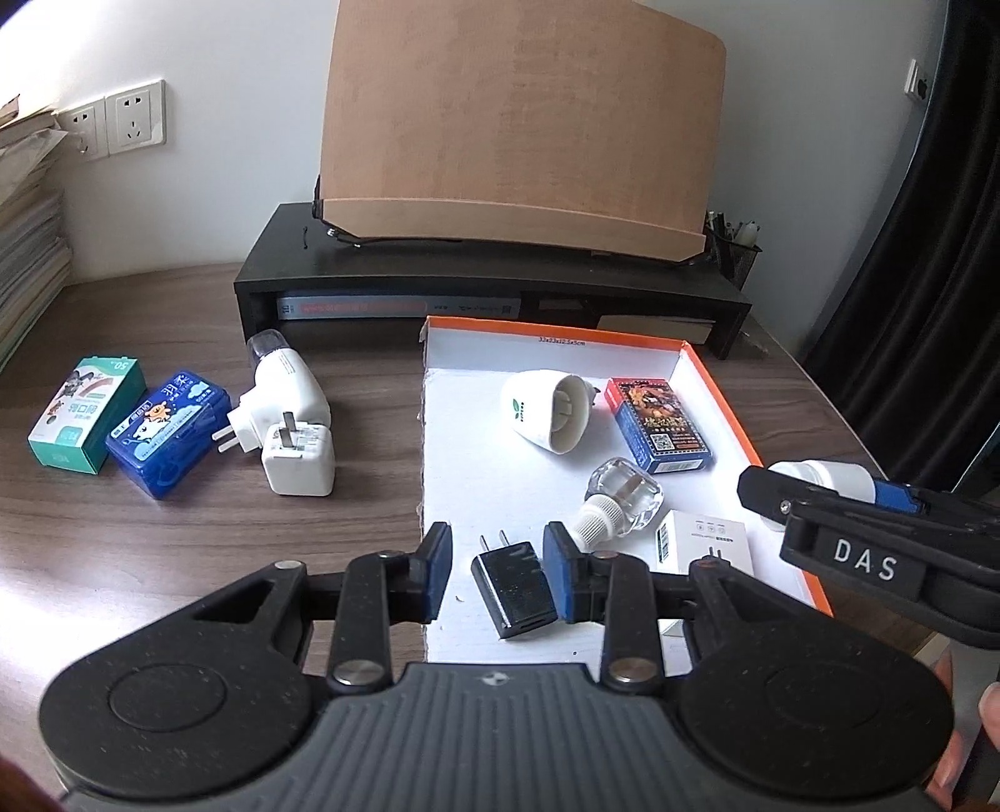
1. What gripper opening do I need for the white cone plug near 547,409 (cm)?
6.4 centimeters
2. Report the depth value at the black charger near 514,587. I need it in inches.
9.1 inches
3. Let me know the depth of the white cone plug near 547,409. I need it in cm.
29.0 centimeters
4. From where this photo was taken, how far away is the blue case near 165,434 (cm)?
24.8 centimeters
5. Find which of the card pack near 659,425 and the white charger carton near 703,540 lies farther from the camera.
the card pack
